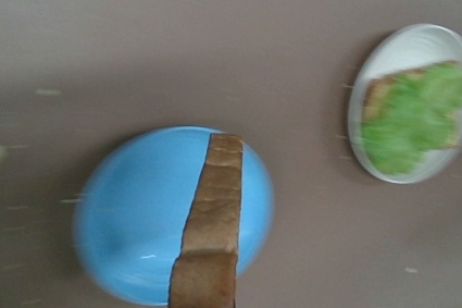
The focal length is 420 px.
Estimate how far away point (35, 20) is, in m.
0.35
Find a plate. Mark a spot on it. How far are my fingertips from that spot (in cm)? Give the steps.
Where the fingertips would meet: pixel (205, 303), depth ≈ 16.4 cm
Plate: pixel (425, 44), depth ≈ 52.4 cm
Ahead = object depth − fingertip depth = 52.4 − 16.4 = 36.0 cm
Right of the fingertips ≈ 25.3 cm
Down from the fingertips ≈ -18.7 cm
Total distance = √(ahead² + right² + down²) = √(36.0² + 25.3² + (-18.7)²) = 47.8 cm
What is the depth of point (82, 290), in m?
0.44
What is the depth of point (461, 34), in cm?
55.2
